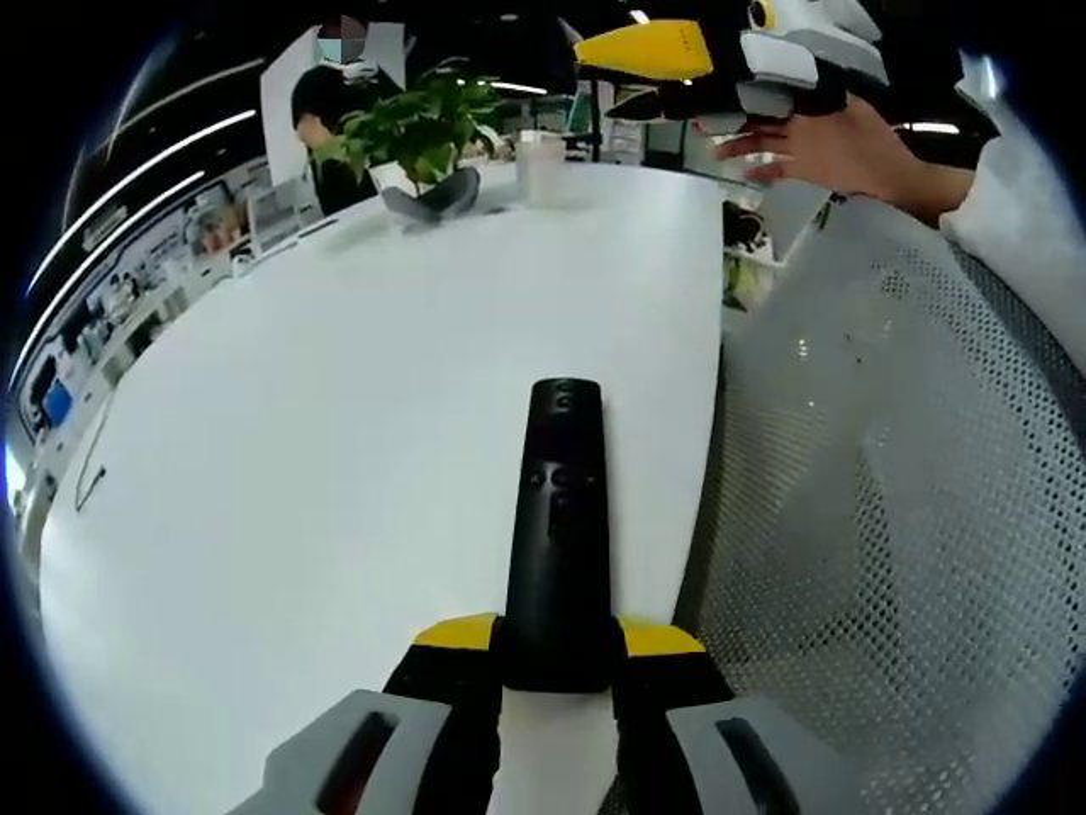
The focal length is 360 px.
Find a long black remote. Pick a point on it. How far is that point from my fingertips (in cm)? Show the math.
Where the fingertips would meet: pixel (554, 574), depth ≈ 12.4 cm
Long black remote: pixel (555, 635), depth ≈ 9.7 cm
Ahead = object depth − fingertip depth = 9.7 − 12.4 = -2.7 cm
Right of the fingertips ≈ 0.1 cm
Down from the fingertips ≈ 1.0 cm
Distance = √(ahead² + right² + down²) = √((-2.7)² + 0.1² + 1.0²) = 2.9 cm
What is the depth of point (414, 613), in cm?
12.4
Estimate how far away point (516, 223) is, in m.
0.454
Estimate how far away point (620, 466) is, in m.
0.172
